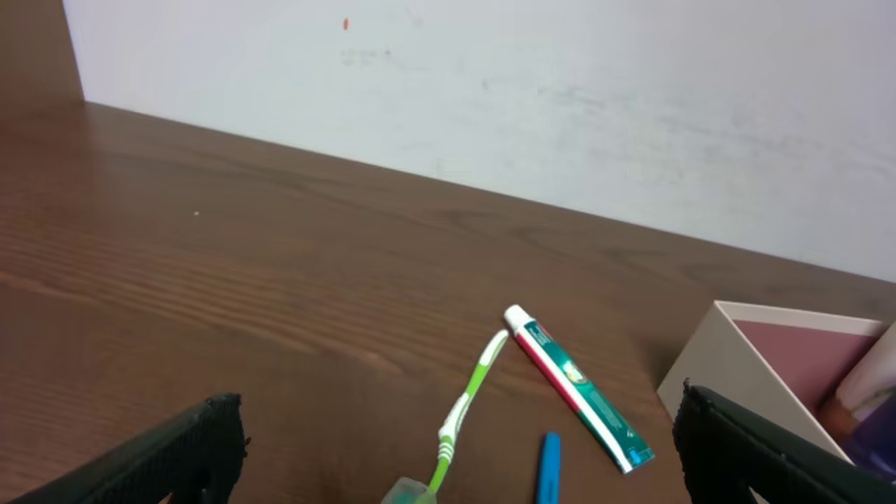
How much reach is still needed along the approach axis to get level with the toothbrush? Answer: That'd be 130 mm.
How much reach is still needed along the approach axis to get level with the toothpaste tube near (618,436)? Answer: That'd be 142 mm.
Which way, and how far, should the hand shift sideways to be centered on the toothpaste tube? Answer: Roughly 109 mm to the right for the toothpaste tube.
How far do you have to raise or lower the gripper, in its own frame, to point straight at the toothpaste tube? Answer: Shift 164 mm down to line up.
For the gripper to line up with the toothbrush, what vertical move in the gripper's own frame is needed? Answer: It's 148 mm down.
